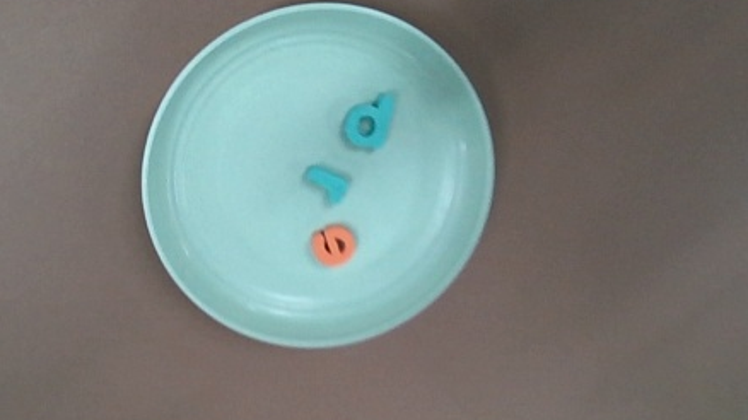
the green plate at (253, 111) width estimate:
0.197m
